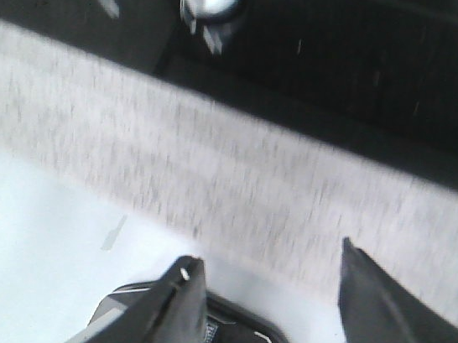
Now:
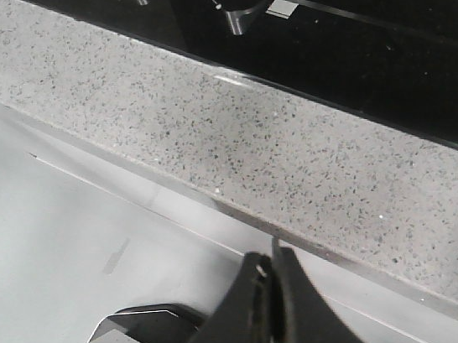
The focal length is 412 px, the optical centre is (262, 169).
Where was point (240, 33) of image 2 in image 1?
[218, 53]
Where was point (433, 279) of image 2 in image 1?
hidden
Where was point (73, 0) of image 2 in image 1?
[36, 12]
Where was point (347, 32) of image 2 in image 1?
[332, 55]
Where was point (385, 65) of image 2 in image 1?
[371, 95]
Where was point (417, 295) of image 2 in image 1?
out of view
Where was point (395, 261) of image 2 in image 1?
hidden
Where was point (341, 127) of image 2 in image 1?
[324, 163]
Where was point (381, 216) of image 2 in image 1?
hidden
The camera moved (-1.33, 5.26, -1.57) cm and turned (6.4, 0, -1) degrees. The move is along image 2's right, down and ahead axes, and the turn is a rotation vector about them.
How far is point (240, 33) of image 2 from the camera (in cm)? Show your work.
Same point in image 1: (218, 53)
Lens distortion: small
Corrected for the turn = (218, 53) rotated by (-6.4, 0, 1) degrees = (221, 101)
Shift in y = 101 − 33 = 68 px
Pixels from centre = 101 − 169 = -68 px
Depth = (focal length × move down − pixels from centre × move ahead) ÷ shift = (412 × 5.26 − (-68) × (-1.57)) ÷ 68 = (2167.12 − 106.76) ÷ 68 = 2060.36 ÷ 68 = 30.3 cm
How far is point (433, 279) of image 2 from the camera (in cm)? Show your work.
Same point in image 1: hidden, so can't triangulate
Depth by eye ≈ 22.4 cm
